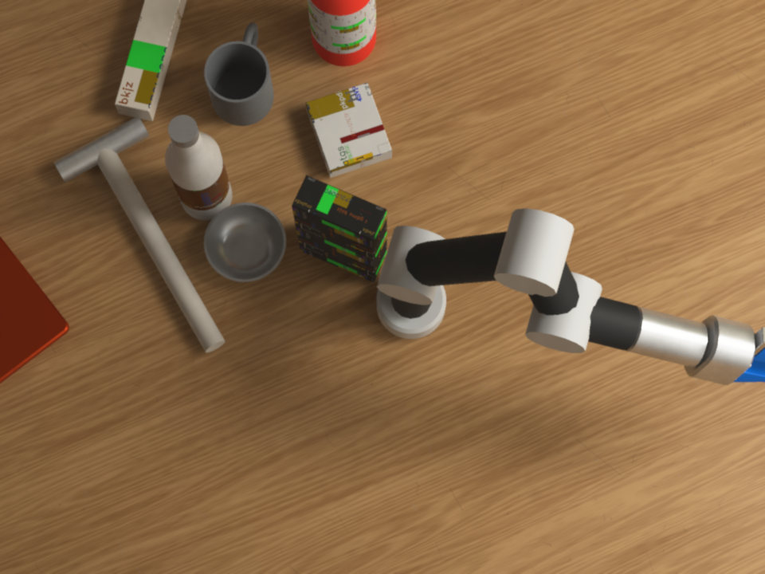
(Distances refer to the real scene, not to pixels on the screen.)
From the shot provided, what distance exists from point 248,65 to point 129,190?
0.666ft

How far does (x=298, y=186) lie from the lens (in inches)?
77.18

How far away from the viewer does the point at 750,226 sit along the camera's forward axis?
194.7 centimetres

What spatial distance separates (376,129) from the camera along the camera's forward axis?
6.382ft

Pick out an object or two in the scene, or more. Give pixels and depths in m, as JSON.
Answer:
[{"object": "box", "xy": [340, 228], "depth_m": 1.768}]

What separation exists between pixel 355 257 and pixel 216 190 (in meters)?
0.170

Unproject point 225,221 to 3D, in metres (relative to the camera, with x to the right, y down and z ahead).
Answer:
(-0.178, -0.075, 1.935)

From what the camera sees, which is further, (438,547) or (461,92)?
(461,92)

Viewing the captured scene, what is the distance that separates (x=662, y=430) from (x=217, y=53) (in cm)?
65.4

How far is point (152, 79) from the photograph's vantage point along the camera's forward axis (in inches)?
76.99

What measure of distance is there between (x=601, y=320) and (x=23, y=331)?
67.4 centimetres

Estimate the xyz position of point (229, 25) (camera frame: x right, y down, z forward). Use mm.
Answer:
(-181, -308, 2008)

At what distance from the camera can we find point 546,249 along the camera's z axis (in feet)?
5.087

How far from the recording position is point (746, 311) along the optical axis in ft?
6.309

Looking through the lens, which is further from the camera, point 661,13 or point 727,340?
point 661,13

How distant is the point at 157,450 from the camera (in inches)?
74.30

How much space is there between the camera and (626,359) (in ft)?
6.267
